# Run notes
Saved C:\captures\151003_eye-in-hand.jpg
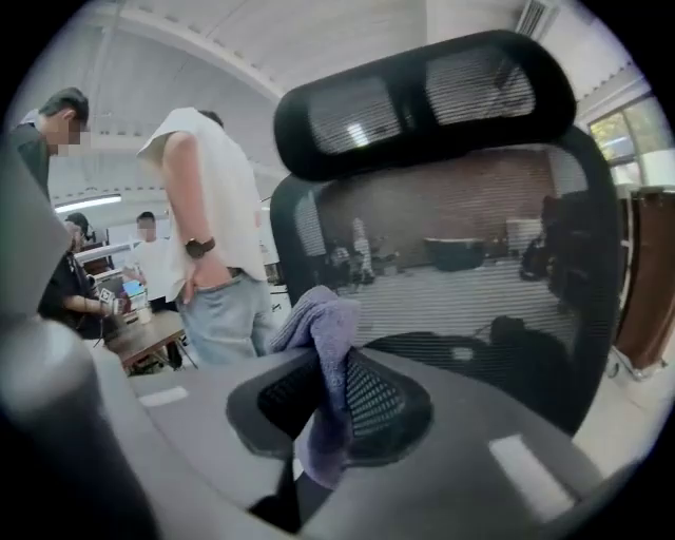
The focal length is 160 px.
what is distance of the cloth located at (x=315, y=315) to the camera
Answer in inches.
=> 3.5 in.
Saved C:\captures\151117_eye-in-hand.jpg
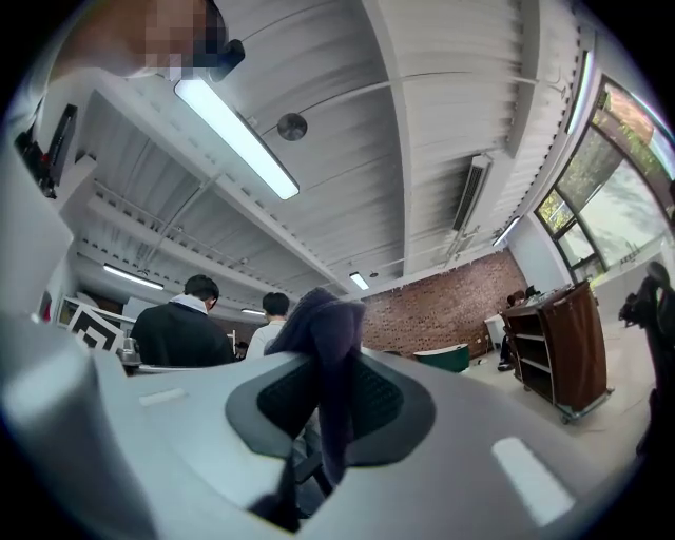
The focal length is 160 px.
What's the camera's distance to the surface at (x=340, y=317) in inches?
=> 3.6 in.
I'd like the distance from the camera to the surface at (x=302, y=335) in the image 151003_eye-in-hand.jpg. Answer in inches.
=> 3.6 in.
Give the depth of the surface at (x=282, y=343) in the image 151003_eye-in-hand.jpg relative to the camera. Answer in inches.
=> 3.7 in.
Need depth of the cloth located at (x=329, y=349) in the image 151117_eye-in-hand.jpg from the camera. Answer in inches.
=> 3.5 in.
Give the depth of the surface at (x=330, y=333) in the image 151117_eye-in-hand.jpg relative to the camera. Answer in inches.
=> 3.5 in.
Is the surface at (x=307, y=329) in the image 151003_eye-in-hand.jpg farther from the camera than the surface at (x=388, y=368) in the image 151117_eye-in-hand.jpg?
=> Yes.
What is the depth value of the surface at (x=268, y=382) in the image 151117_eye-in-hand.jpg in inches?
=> 2.2 in.
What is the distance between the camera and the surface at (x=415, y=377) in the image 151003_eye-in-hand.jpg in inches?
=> 2.3 in.
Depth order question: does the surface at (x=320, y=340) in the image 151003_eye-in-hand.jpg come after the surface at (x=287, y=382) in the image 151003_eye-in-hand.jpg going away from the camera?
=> Yes.
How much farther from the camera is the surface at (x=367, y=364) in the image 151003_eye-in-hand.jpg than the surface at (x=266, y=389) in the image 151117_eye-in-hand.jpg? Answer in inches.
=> 0.9 in.
